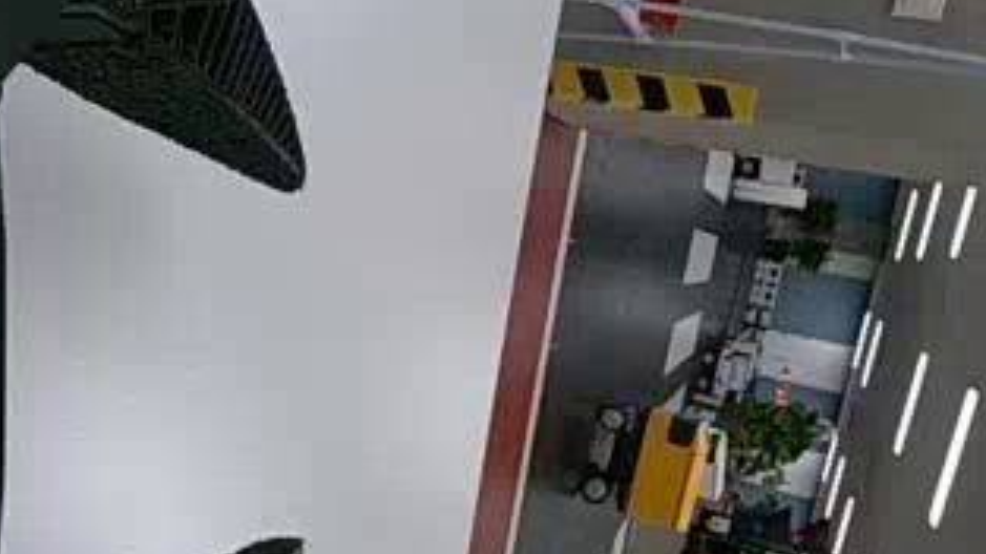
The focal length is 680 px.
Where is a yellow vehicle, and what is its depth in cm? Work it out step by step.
Location: (653, 467)
Opposite edges: (637, 517), (662, 410)
Span in pixels = sqrt((662 - 637)^2 + (517 - 410)^2) = 110 px
True span ≈ 71.6 cm
Distance = focal length * true span / span in pixels = 680 * 71.6 / 110 = 442.6 cm
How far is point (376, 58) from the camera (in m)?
0.342
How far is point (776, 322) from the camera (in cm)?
1446.3
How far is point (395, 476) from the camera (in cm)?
46.5
